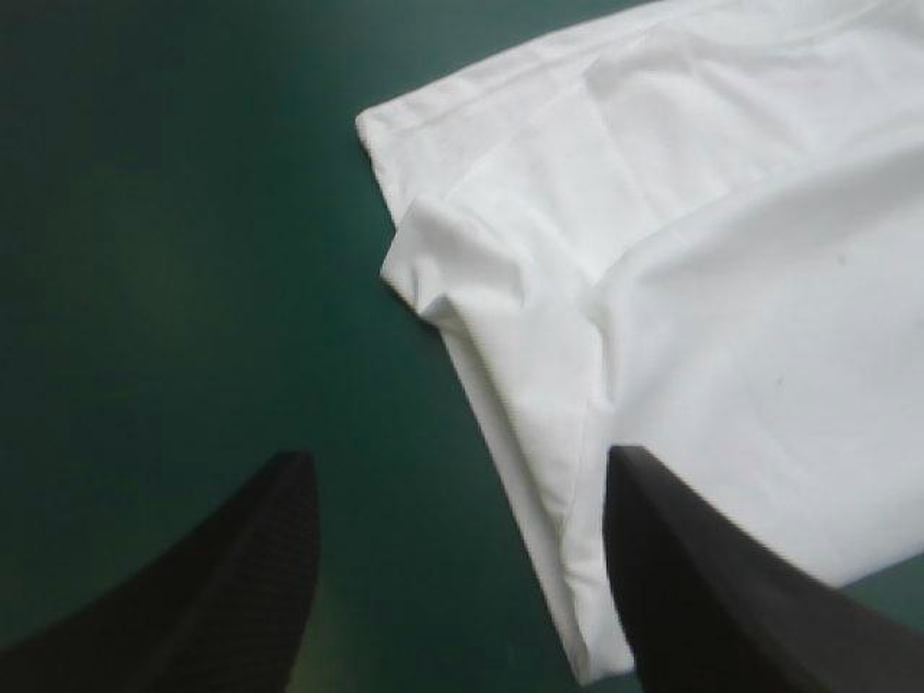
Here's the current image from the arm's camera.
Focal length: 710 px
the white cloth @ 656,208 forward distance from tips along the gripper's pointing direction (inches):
11.2
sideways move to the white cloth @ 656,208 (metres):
right 0.110
